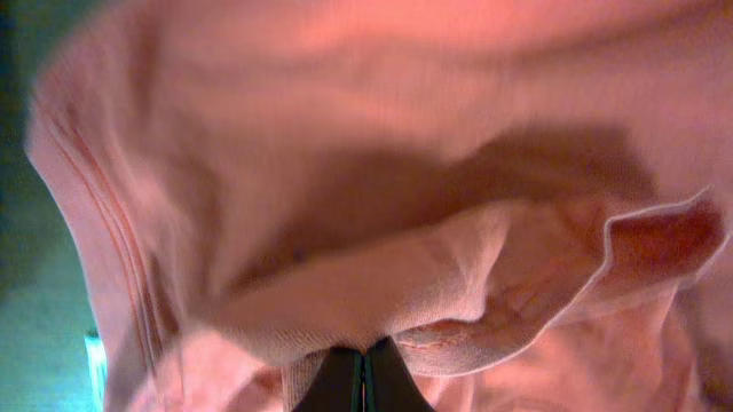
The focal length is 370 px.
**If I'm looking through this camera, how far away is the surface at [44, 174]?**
Maybe 141 mm.

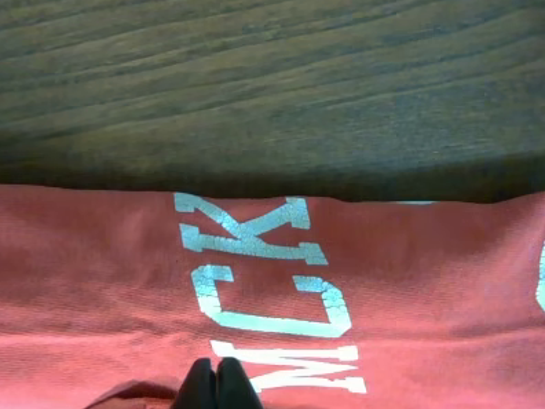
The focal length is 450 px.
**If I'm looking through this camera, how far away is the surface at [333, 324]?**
Maybe 129 mm.

